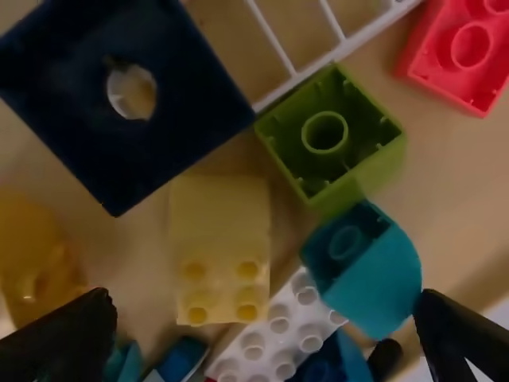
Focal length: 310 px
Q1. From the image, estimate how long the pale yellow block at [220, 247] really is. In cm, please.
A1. About 4.9 cm

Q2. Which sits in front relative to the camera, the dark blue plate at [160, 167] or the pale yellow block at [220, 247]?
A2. The dark blue plate

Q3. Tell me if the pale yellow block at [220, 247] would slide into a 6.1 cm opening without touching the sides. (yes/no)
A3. Yes

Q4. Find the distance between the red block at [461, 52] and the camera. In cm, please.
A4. About 9.3 cm

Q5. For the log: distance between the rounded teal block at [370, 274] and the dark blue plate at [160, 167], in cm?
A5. About 7.0 cm

